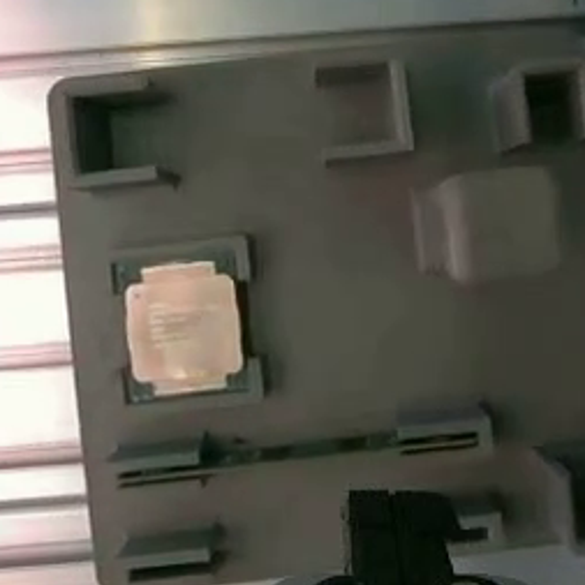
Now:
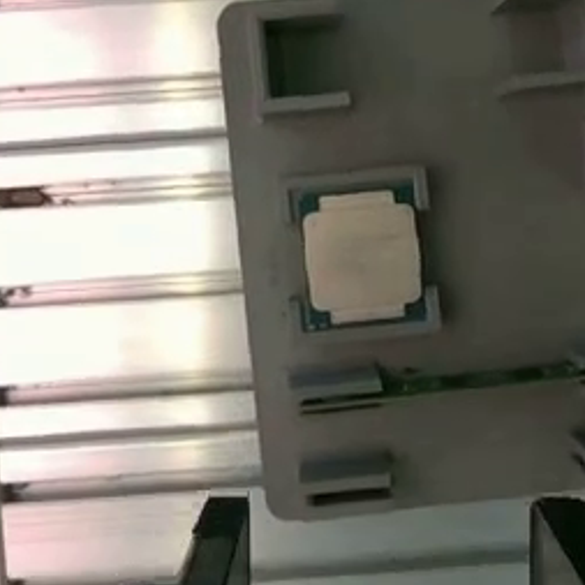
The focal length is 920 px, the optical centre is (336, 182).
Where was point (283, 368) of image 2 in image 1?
[109, 441]
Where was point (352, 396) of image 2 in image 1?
[171, 468]
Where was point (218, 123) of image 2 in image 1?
[50, 197]
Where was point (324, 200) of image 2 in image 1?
[147, 271]
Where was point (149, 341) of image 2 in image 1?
out of view
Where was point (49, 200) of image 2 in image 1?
out of view
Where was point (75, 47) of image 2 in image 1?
out of view
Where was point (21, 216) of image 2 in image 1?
out of view
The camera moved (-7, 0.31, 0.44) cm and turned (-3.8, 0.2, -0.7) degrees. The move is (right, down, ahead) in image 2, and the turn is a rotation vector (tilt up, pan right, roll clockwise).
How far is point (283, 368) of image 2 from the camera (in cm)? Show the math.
Same point in image 1: (109, 441)
Lens distortion: small
With the camera's turn undone = (109, 441) rotated by (3.8, -0.2, 0.7) degrees = (107, 374)
Disparity in x = 107 - 283 = -176 px
Pixels from centre = 107 - 336 = -229 px
Depth = (focal length × move right - pixels from centre × move ahead) / disparity = (920 × (-7) - (-229) × 0.44) / (-176) = (-6440 - (-100.76)) / (-176) = -6339.24 / (-176) = 36.0 cm
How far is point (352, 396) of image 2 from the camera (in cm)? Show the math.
Same point in image 1: (171, 468)
Lens distortion: small
With the camera's turn undone = (171, 468) rotated by (3.8, -0.2, 0.7) degrees = (168, 400)
Disparity in x = 168 - 352 = -184 px
Pixels from centre = 168 - 336 = -168 px
Depth = (focal length × move right - pixels from centre × move ahead) / disparity = (920 × (-7) - (-168) × 0.44) / (-184) = (-6440 - (-73.92)) / (-184) = -6366.08 / (-184) = 34.6 cm
